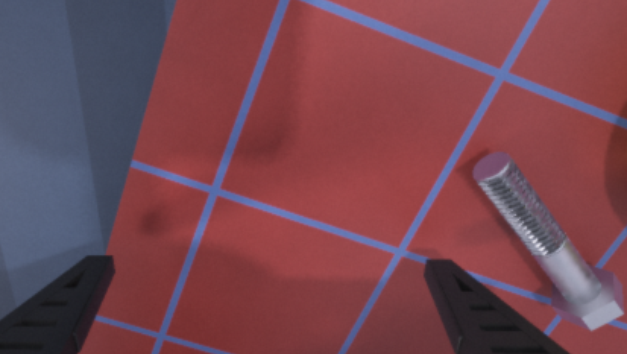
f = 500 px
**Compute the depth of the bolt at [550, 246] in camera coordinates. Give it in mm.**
Somewhere near 104 mm.

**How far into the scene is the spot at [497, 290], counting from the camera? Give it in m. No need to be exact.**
0.12 m, roughly.

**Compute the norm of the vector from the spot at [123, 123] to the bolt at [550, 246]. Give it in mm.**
Around 89 mm.

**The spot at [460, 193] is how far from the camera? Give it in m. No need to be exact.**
Maybe 0.11 m.

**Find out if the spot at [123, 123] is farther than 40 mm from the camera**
yes

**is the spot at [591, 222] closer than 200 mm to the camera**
yes

